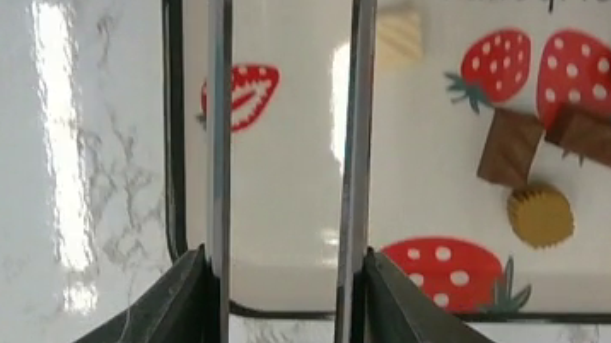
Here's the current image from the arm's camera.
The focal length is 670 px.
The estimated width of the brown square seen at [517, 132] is 2.1 cm.
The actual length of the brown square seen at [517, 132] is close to 3.5 cm.
